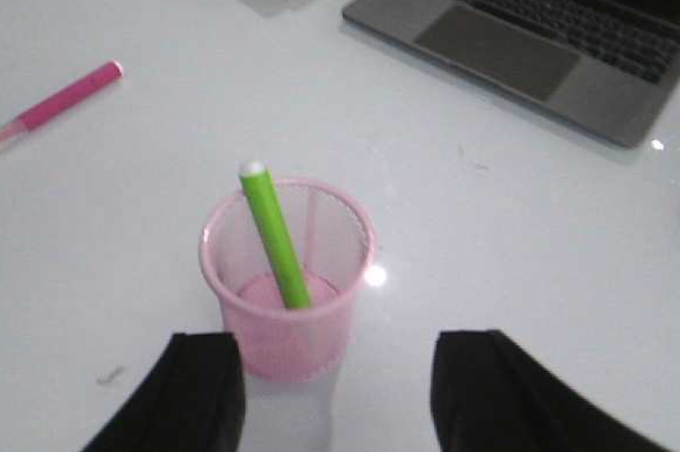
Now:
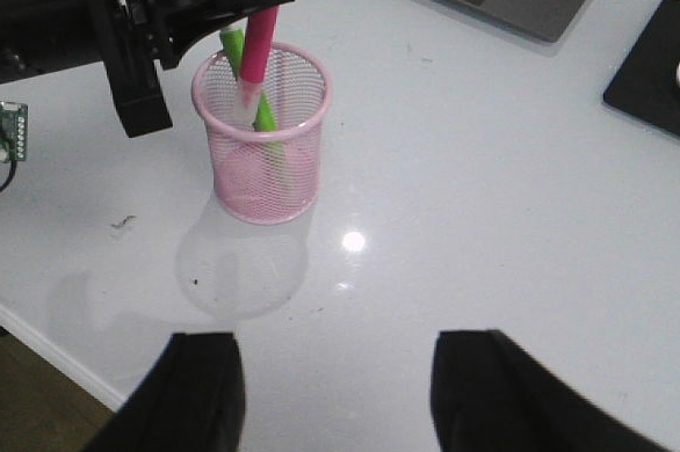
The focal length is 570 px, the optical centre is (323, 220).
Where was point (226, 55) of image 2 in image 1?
[246, 196]
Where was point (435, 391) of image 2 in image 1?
on the gripper
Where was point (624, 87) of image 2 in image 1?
out of view
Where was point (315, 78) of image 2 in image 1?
[352, 223]
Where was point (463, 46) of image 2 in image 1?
[524, 150]
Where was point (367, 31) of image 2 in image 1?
[412, 128]
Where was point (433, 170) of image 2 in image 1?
[488, 315]
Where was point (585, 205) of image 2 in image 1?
[676, 373]
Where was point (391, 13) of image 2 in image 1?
[440, 105]
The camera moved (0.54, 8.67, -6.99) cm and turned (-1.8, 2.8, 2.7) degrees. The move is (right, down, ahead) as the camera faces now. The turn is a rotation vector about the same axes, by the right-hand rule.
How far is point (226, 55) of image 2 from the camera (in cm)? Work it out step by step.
Same point in image 1: (246, 196)
Lens distortion: small
Corrected for the turn = (246, 196) rotated by (1.8, -2.8, -2.7) degrees = (216, 182)
Shift in y = 182 - 55 = 127 px
Pixels from centre = 182 - 220 = -38 px
Depth = (focal length × move down - pixels from centre × move ahead) / shift = (570 × 8.67 - (-38) × (-6.99)) / 127 = (4941.9 - 265.62) / 127 = 4676.28 / 127 = 36.8 cm
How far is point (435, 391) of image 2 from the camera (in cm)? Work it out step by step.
Same point in image 1: it moves with the camera, so can't triangulate
Depth by eye ≈ 10.9 cm
